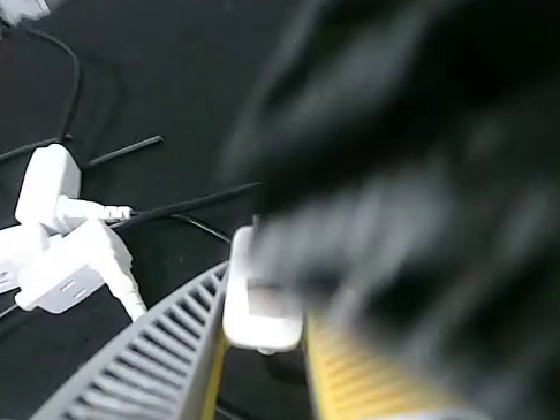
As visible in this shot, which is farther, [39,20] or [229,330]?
[39,20]

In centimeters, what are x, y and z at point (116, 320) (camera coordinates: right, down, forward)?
(-8.3, 5.6, 26.9)

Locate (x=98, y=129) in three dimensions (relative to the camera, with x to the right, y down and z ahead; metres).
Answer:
(-0.122, -0.054, 0.351)

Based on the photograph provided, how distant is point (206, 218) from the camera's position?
0.295m

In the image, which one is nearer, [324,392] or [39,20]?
[324,392]

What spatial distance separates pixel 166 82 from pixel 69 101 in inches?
2.80

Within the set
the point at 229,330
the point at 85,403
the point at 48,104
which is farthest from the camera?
the point at 48,104

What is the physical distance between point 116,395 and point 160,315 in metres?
0.022

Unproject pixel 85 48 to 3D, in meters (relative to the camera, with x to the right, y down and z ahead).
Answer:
(-0.151, -0.126, 0.404)

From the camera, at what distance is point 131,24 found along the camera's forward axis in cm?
41.1

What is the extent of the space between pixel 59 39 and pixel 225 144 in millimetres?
197

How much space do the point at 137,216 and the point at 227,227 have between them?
0.173 feet

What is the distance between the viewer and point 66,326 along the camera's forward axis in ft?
0.896

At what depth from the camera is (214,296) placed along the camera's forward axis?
11.4 cm

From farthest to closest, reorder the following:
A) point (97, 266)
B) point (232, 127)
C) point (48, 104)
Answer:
point (48, 104) > point (232, 127) > point (97, 266)

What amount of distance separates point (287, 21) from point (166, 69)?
3.73 inches

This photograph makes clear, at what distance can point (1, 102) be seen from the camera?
1.264 ft

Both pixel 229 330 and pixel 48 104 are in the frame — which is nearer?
pixel 229 330

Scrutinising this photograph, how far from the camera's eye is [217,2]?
0.406m

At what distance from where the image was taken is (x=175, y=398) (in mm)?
85

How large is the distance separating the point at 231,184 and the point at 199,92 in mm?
85

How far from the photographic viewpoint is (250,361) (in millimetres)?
245

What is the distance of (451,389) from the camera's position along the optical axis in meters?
0.087
